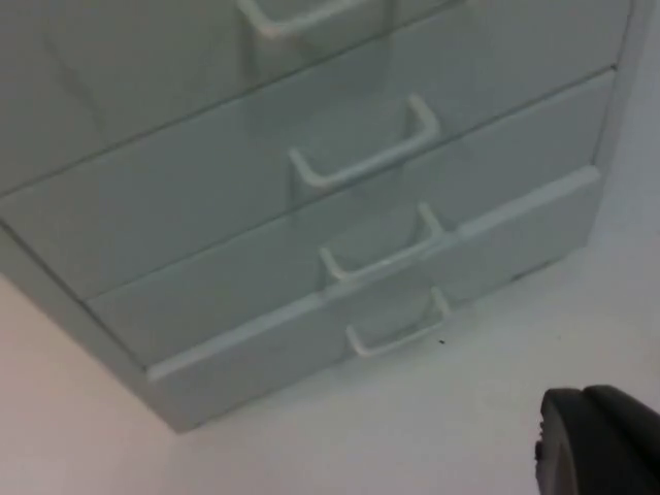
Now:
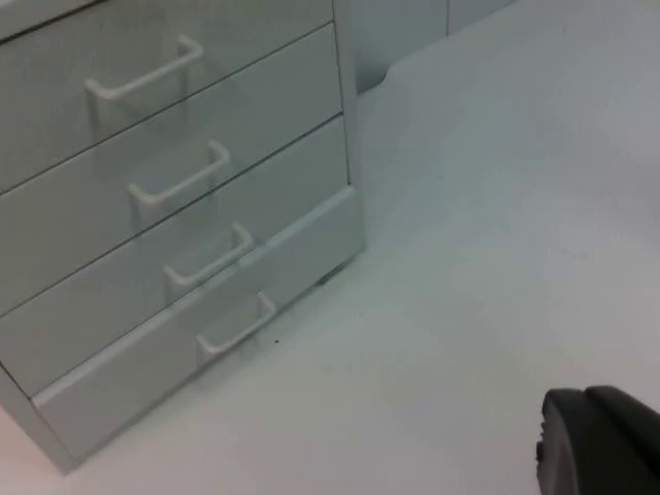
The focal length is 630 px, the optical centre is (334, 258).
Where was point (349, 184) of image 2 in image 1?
[592, 163]
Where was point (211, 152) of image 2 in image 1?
[412, 116]
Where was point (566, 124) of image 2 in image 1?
out of view
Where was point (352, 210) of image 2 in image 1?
[585, 199]
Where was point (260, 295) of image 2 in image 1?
[434, 291]
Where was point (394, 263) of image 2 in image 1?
[624, 273]
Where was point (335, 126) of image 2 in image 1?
[598, 85]
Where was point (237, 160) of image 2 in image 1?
[445, 124]
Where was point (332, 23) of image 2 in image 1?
out of view
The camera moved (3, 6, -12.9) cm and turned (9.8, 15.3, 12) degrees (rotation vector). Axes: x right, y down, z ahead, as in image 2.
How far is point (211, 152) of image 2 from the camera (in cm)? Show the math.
In image 1: (412, 116)
Lens distortion: small
Without the rotation = (412, 116) rotated by (-9.8, -15.3, -12) degrees = (224, 230)
Disparity in y = 230 - 152 = 78 px
Pixels from centre = 230 - 258 = -28 px
Depth = (focal length * move down - pixels from centre * move ahead) / disparity = (630 * 6 - (-28) * (-12.9)) / 78 = (3780 - 361.2) / 78 = 3418.8 / 78 = 43.8 cm
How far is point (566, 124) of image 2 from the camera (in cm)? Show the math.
In image 1: out of view, so can't triangulate
Depth: about 77.8 cm
